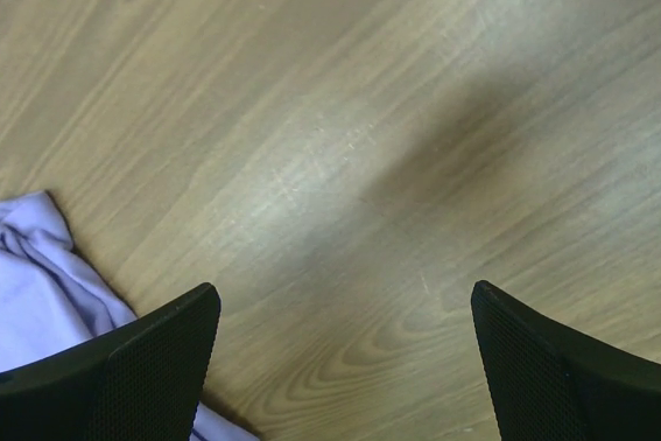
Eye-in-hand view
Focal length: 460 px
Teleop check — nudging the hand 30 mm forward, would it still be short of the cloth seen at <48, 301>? Yep
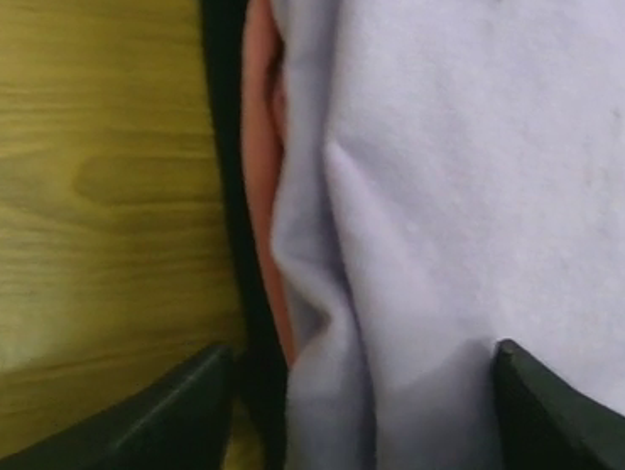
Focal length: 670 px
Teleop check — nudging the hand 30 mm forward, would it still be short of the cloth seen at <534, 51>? Yep
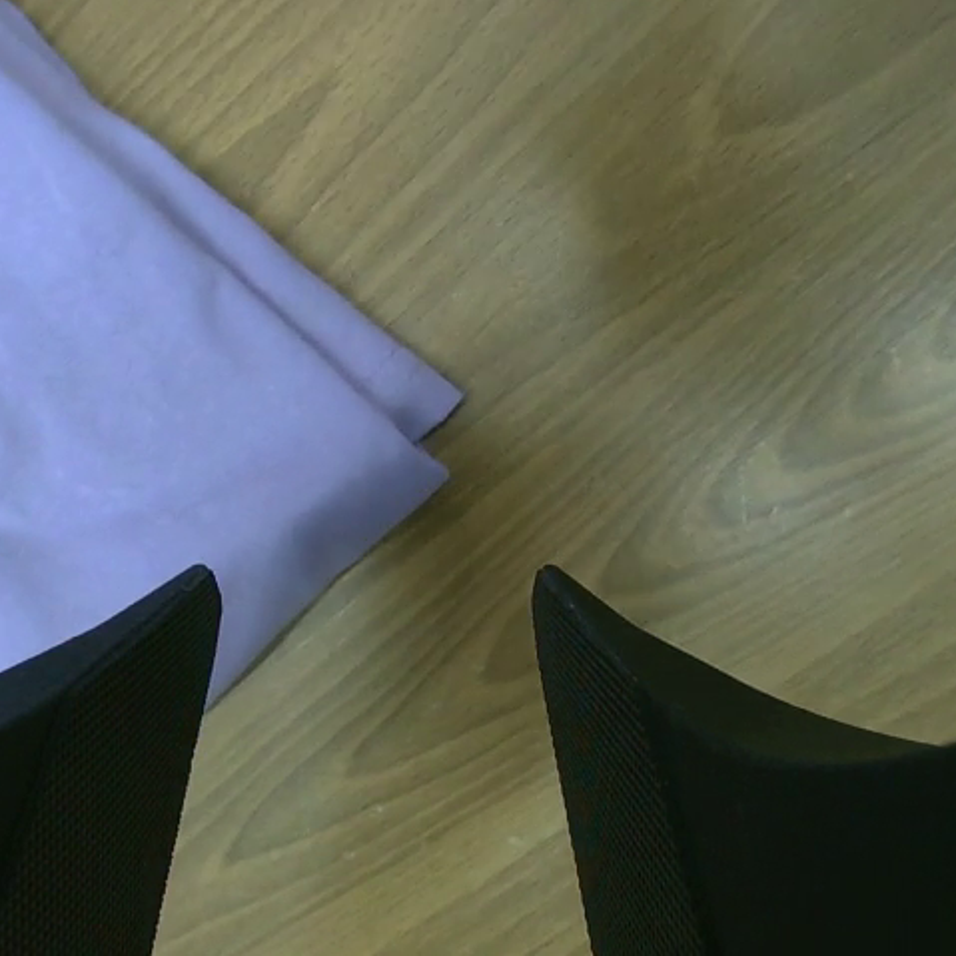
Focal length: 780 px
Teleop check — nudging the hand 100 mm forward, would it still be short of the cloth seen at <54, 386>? Nope
